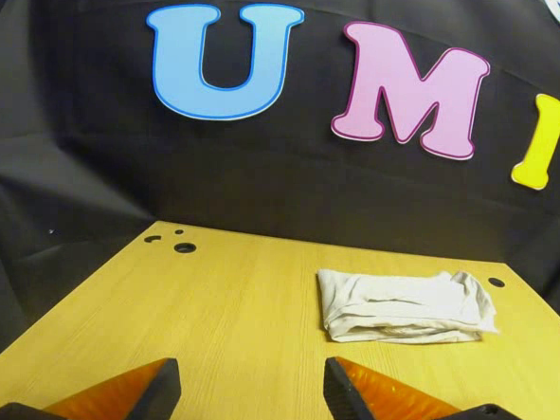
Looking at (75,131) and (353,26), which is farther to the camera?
(75,131)

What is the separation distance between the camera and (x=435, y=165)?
649mm

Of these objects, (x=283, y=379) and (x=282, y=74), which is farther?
(x=282, y=74)

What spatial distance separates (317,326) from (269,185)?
0.38m

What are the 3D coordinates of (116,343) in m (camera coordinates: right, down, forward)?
(-0.245, 0.227, 0.367)

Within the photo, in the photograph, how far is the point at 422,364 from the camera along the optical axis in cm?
39.7

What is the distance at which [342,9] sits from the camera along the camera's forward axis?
492 mm

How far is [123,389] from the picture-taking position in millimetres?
96

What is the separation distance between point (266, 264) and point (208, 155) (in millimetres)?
312

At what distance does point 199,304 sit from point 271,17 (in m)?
0.65

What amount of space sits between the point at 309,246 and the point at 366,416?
703 mm

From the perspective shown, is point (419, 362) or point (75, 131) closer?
point (419, 362)

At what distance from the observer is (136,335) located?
395 mm

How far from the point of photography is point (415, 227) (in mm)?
736

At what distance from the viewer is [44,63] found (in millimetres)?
529

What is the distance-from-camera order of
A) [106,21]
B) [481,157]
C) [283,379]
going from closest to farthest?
[283,379]
[106,21]
[481,157]

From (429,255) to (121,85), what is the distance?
3.093ft

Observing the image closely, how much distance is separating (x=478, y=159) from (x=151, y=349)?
0.83 meters

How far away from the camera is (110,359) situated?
1.090ft

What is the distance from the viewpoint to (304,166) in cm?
67.1

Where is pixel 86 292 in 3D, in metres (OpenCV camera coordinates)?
(-0.366, 0.175, 0.472)

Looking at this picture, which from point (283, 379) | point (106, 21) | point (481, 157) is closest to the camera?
point (283, 379)

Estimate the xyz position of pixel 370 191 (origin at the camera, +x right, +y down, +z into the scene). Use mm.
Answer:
(215, -52, 691)
